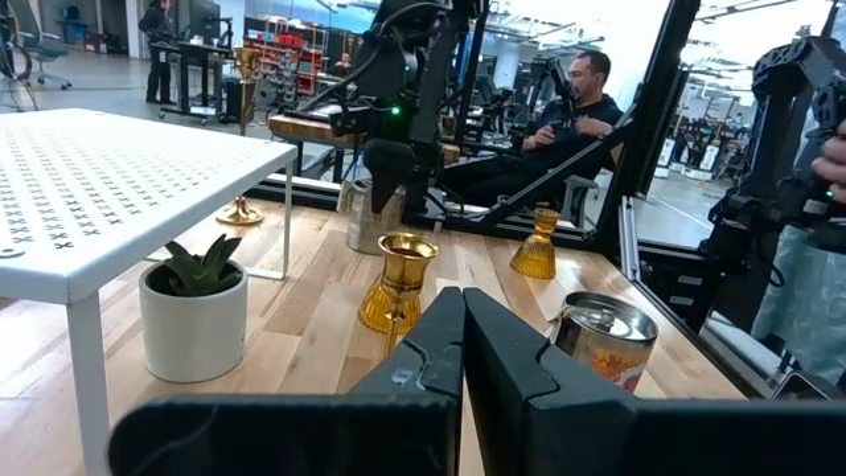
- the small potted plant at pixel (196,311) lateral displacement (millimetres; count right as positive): -180
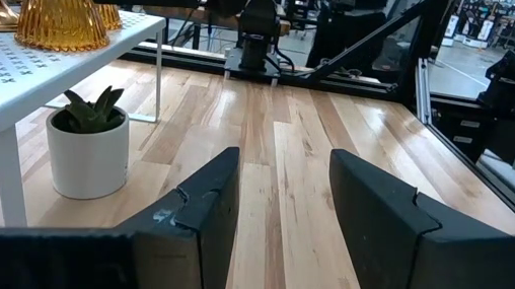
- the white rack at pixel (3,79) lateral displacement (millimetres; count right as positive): -170
